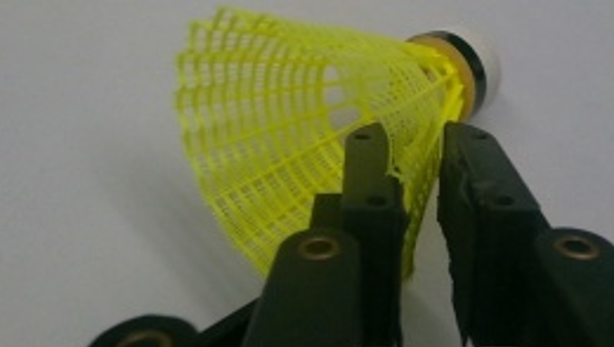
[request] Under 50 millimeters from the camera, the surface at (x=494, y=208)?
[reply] No.
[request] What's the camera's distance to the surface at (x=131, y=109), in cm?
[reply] 14.6 centimeters.
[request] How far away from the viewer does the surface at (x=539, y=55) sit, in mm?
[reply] 161 millimeters.
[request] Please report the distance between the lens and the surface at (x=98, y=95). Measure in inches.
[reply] 5.8 inches.
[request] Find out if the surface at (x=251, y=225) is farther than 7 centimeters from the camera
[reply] Yes.
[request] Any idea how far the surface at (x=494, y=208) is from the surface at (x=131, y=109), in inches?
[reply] 4.3 inches.
